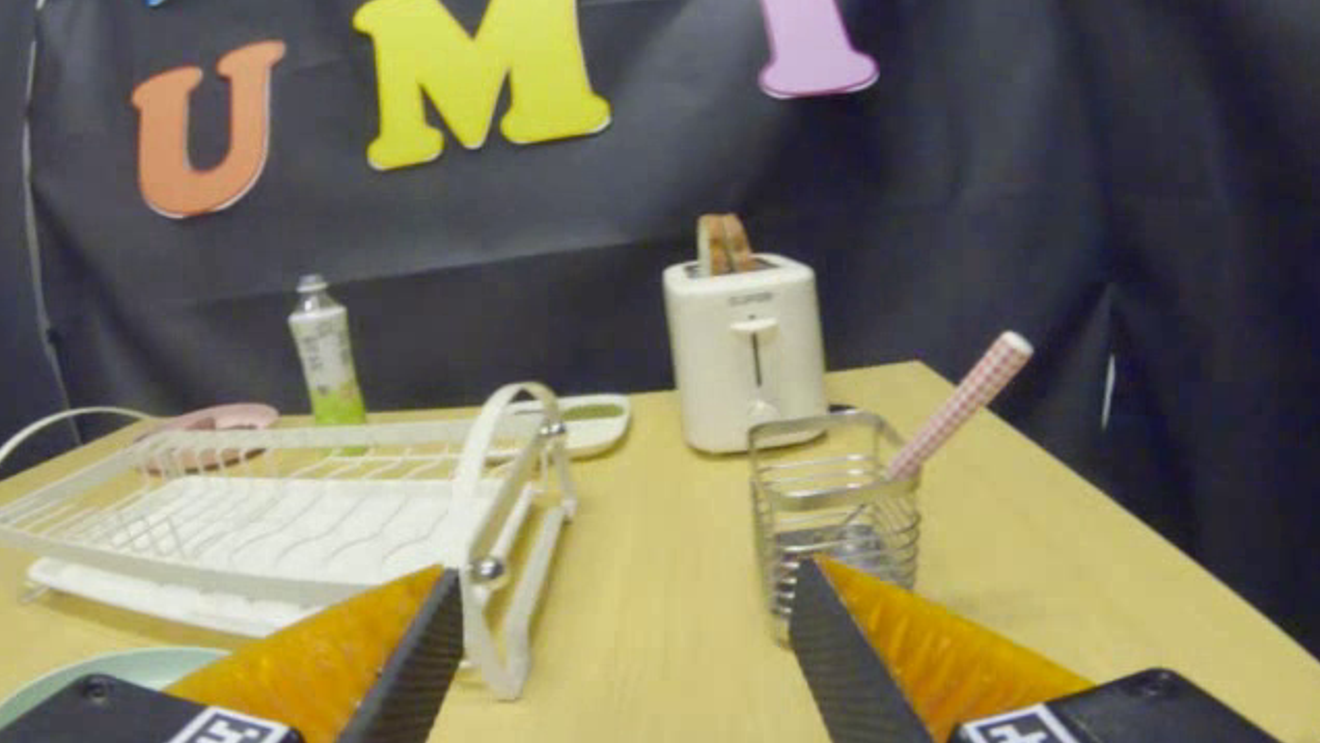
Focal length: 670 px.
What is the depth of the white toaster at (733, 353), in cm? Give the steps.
True span ~ 12.0 cm
Edge pixels: (673, 361), (819, 344)
Span in pixels = sqrt((819 - 673)**2 + (361 - 344)**2) = 147 px
Distance = focal length * true span / span in pixels = 670 * 12.0 / 147 = 54.7 cm
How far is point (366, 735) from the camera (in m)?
0.08
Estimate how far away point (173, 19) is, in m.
0.84
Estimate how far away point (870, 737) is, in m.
0.09
